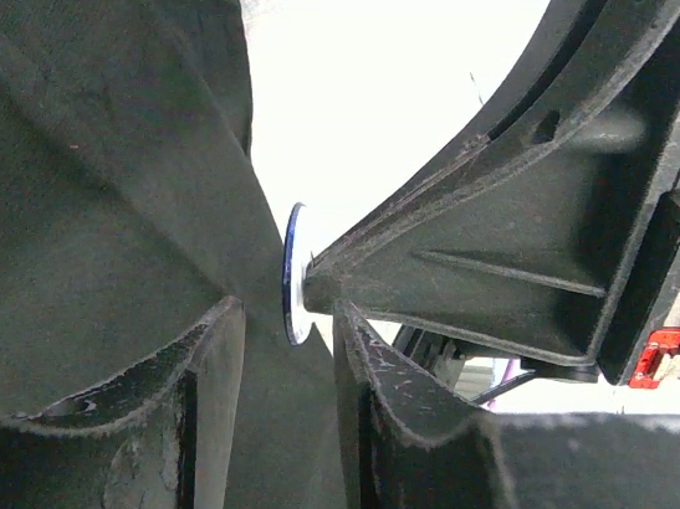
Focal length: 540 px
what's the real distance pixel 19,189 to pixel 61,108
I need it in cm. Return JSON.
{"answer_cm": 4.0}
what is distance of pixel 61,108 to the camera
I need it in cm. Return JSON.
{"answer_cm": 22.2}
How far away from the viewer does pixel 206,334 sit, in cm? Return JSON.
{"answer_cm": 10.9}
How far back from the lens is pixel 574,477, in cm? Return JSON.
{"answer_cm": 3.2}
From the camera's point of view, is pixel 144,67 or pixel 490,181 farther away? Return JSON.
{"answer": "pixel 144,67"}
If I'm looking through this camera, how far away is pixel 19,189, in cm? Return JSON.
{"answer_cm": 21.0}
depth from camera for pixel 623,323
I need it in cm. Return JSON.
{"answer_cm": 13.6}
